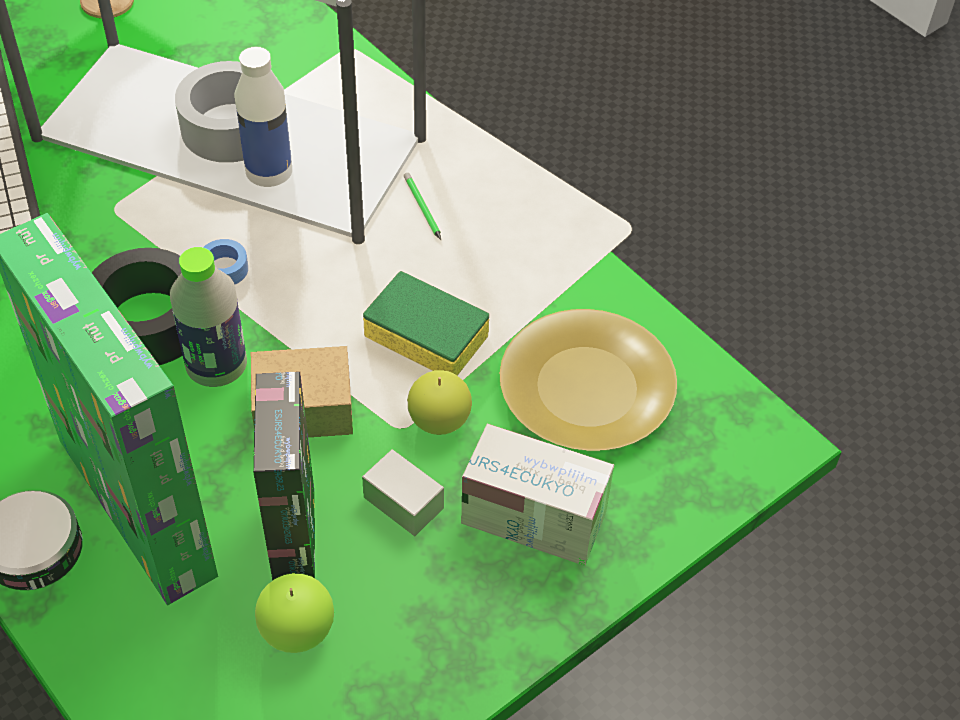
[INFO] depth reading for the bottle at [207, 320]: 1.33 metres
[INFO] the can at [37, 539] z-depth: 1.26 metres
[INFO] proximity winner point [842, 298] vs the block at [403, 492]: the block at [403, 492]
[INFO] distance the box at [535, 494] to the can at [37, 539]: 0.43 metres
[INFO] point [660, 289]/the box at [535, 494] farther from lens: point [660, 289]
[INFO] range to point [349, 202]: 1.48 metres
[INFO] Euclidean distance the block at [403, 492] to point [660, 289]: 1.10 metres
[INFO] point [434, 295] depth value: 1.44 metres
